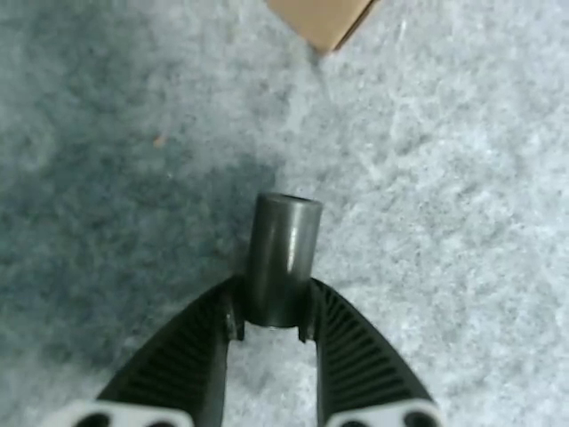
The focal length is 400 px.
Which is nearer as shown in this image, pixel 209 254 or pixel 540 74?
pixel 209 254

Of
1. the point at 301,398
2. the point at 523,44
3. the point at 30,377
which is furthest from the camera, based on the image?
the point at 523,44

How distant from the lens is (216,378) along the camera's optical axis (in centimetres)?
9.3

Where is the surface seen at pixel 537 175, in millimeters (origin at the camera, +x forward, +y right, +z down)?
(174, 104, -16)

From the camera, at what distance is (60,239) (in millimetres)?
115

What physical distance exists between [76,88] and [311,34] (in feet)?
0.259

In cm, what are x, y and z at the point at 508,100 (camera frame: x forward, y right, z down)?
(17.5, 9.2, -4.9)

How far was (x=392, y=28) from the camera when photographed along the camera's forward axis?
160 mm

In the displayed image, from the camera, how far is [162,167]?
0.127 metres

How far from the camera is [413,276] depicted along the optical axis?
149 millimetres

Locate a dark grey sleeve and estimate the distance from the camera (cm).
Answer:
[282,257], 11.1 cm

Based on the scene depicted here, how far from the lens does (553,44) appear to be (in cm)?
18.9

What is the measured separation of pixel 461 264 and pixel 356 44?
0.309 feet

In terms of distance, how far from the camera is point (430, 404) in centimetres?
7.7

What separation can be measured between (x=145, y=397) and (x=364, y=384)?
1.74 inches

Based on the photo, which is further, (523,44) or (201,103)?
(523,44)

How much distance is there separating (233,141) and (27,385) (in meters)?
0.091

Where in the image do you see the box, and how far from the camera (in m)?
[324, 20], 0.131 m

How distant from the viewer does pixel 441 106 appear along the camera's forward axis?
16.3cm
